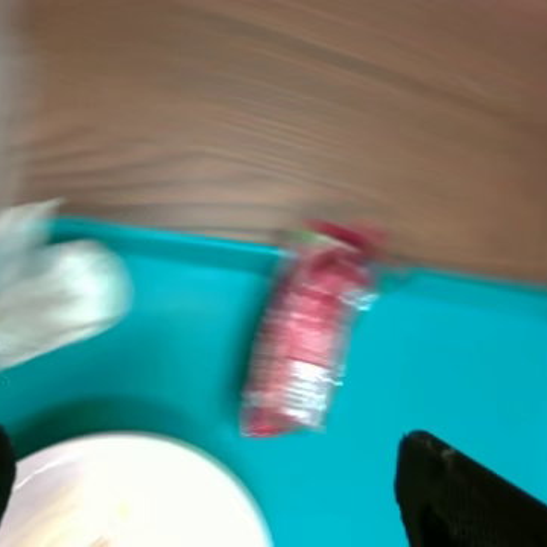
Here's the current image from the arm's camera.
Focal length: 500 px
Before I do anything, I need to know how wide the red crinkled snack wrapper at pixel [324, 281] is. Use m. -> 0.054 m.
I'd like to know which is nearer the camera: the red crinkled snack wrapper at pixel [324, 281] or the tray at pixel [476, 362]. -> The red crinkled snack wrapper.
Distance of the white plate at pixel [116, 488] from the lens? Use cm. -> 28.1 cm.
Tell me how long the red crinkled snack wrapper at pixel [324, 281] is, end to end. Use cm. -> 13.0 cm.
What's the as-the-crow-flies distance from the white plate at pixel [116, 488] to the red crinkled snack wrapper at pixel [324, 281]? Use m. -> 0.169 m.
